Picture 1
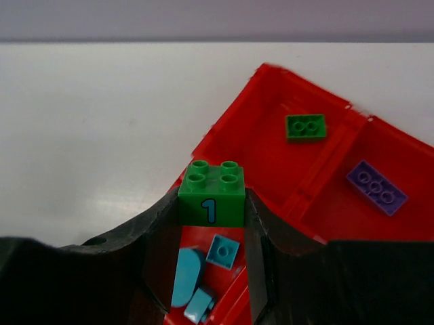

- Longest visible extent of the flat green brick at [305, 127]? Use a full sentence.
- Based on the photo, the length of the flat green brick at [305, 127] is estimated at 4.9 centimeters.
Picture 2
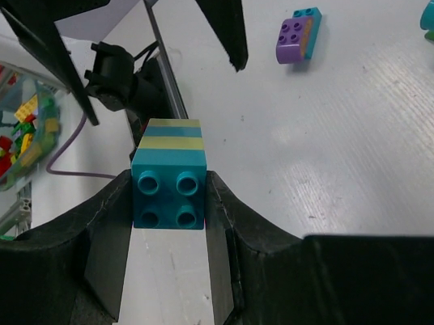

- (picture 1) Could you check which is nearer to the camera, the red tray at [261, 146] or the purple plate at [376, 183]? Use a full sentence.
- In the depth comparison of the red tray at [261, 146] and the purple plate at [376, 183], the closer one is the purple plate.
